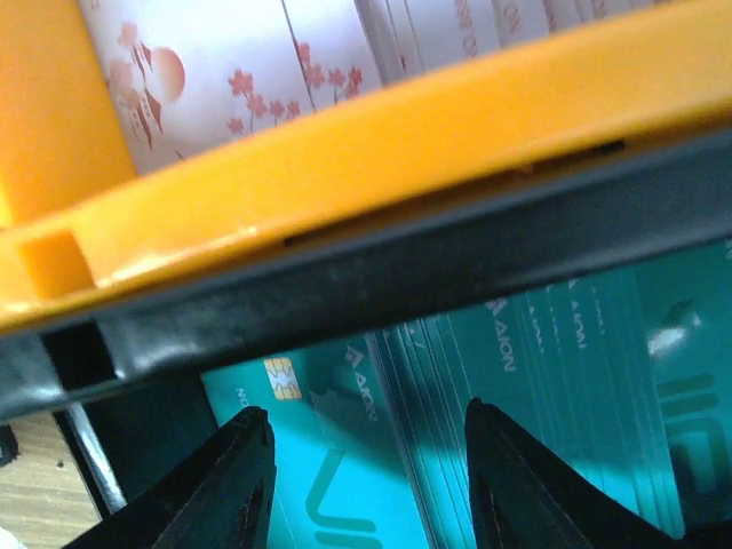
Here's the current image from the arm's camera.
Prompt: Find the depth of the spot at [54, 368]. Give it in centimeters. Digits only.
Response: 4.9

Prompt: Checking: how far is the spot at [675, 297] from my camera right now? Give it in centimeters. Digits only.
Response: 10.5

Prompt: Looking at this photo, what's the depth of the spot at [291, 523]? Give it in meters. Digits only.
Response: 0.133

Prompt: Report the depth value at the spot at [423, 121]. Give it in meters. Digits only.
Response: 0.044

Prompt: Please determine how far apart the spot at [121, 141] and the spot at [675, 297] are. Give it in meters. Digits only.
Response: 0.143

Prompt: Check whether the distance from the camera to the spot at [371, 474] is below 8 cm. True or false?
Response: False

